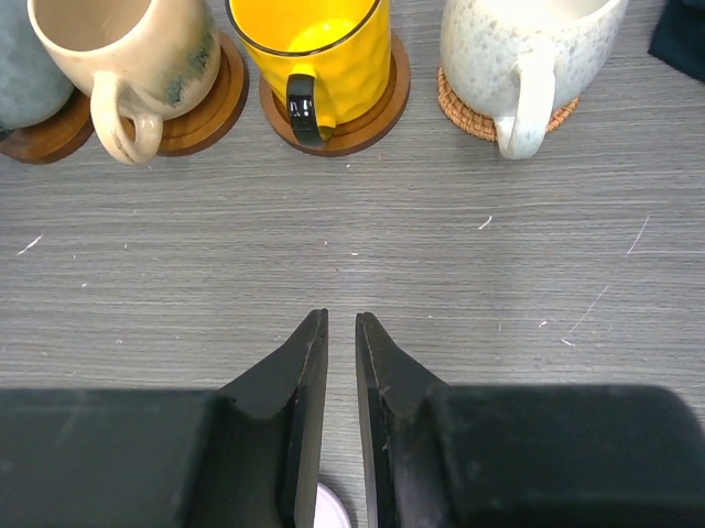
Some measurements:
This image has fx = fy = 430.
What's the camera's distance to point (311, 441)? Roughly 10.0 cm.
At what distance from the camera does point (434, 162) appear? That's 29.6 cm.
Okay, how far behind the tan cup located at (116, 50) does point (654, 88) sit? By about 4.3 cm.
